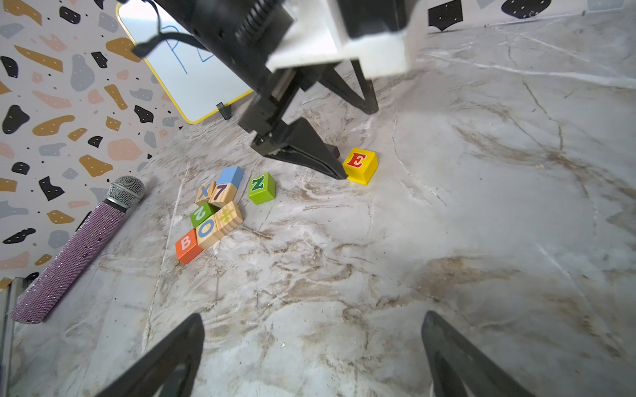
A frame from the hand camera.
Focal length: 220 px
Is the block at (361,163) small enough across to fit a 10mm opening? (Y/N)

N

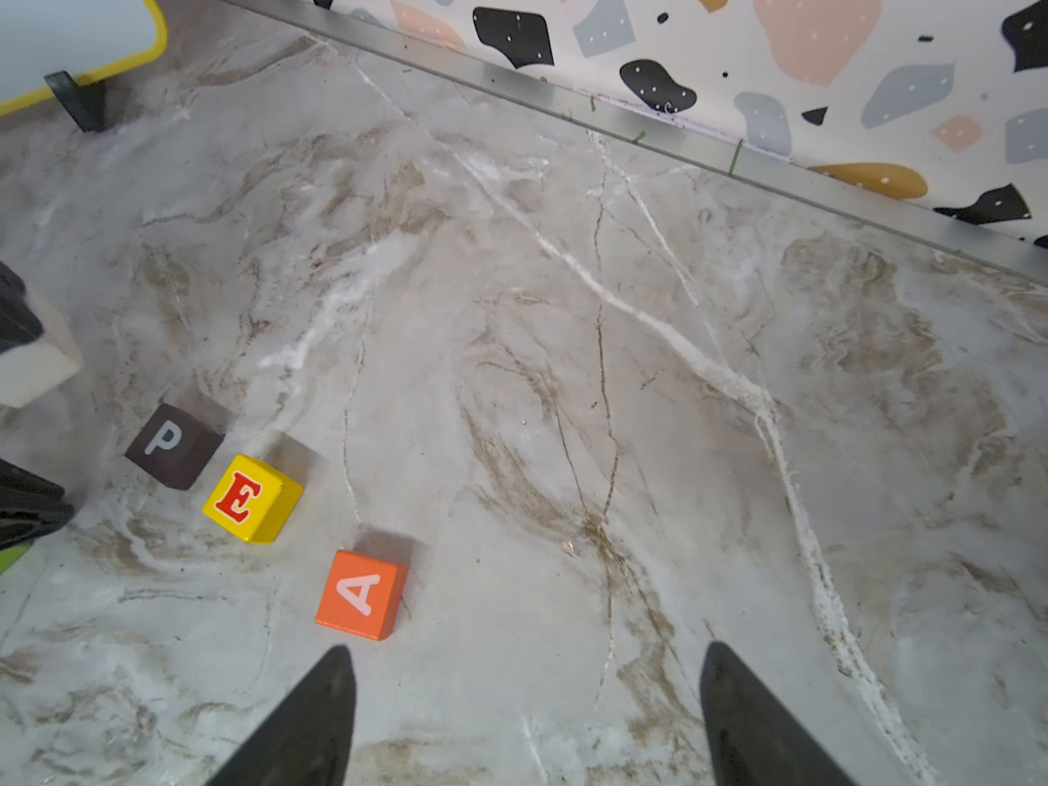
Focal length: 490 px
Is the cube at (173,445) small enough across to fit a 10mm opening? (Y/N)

N

